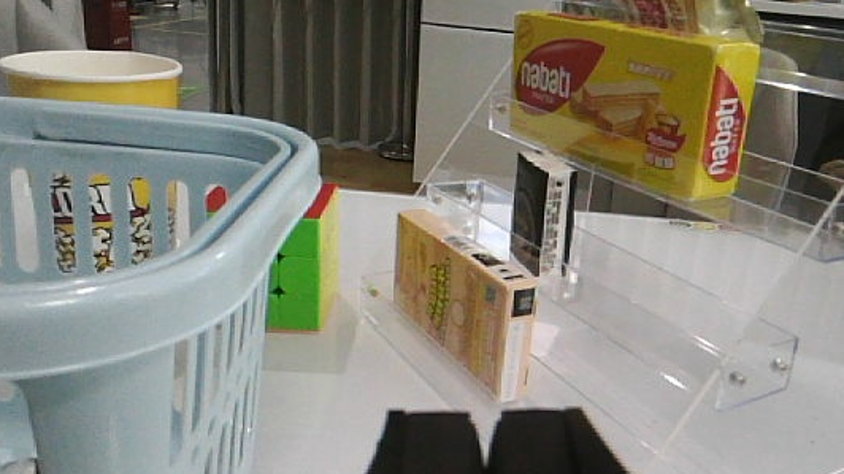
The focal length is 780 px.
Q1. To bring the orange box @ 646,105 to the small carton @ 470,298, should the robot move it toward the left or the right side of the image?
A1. left

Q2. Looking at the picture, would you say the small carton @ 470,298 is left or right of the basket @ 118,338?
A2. right

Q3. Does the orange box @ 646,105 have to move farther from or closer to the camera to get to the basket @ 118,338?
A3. closer

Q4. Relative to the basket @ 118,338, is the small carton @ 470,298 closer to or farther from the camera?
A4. farther

